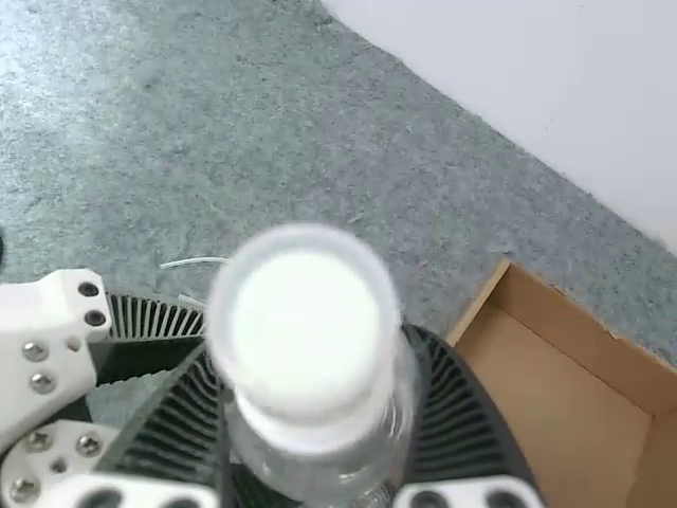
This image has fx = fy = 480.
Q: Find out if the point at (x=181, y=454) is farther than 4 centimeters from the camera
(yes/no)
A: yes
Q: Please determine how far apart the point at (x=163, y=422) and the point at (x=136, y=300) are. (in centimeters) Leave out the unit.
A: 9.6
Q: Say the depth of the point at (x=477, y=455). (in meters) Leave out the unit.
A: 0.085
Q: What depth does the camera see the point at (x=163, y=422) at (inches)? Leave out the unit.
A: 3.5
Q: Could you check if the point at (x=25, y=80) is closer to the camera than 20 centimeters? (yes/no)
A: no
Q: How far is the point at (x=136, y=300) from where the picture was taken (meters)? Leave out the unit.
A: 0.175
